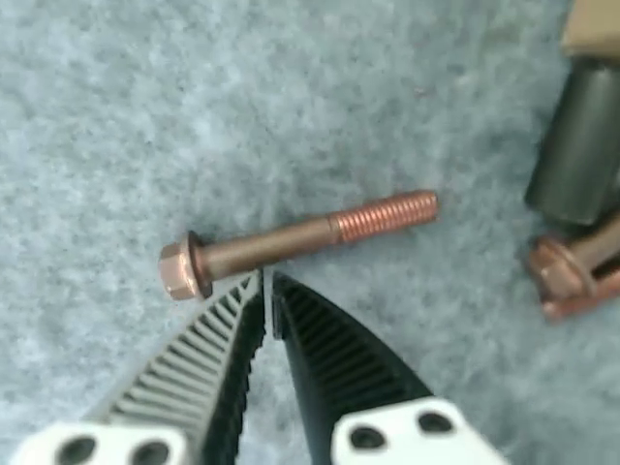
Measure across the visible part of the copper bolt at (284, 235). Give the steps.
Real size ≈ 7.4 cm
Endpoints: (161, 277), (415, 191)
Size in the image = sqrt((415 - 161)^2 + (277 - 191)^2) = 268 px
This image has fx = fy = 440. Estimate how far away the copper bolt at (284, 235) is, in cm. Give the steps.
Distance from the camera = focal length * real size / size in the image = 440 * 7.4 / 268 = 12.1 cm
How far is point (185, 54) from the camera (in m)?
0.11
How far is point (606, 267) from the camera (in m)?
0.13
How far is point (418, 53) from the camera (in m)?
0.11
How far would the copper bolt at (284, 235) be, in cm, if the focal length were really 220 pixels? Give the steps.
Distance from the camera = focal length * real size / size in the image = 220 * 7.4 / 268 = 6.1 cm
